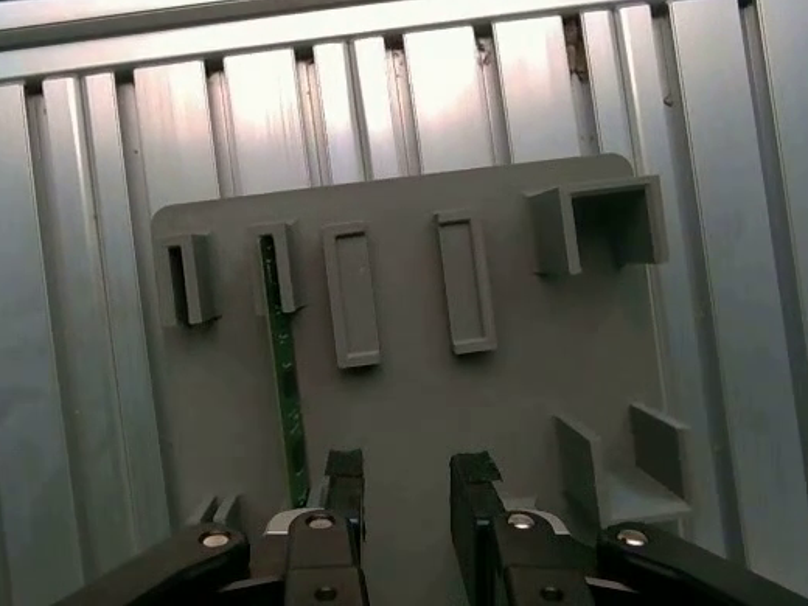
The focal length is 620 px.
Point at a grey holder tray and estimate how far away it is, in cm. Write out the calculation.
Pixel: (470, 306)
Edges: (166, 420), (657, 364)
Apparent span = sqrt((657 - 166)^2 + (420 - 364)^2) = 494 px
Real span: about 21.0 cm
Depth = focal length * real span / apparent span = 620 * 21.0 / 494 = 26.4 cm
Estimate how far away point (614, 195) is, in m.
0.242
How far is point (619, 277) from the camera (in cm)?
26.2
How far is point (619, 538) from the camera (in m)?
0.106
